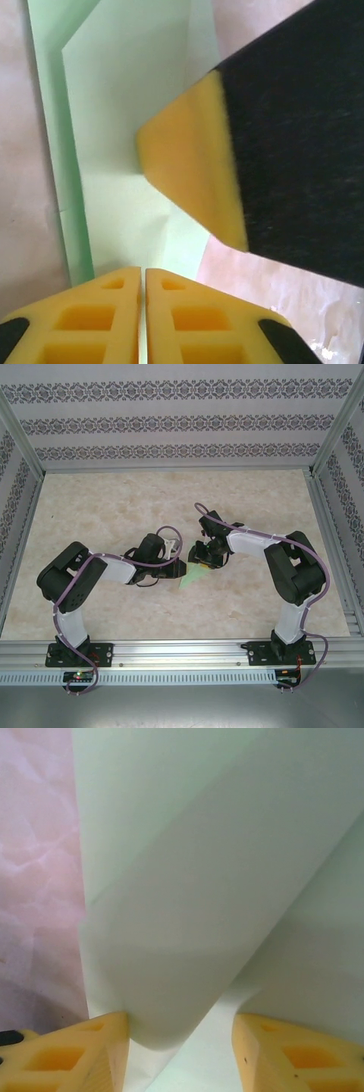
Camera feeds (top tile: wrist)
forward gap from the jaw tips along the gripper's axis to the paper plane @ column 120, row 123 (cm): 3.4
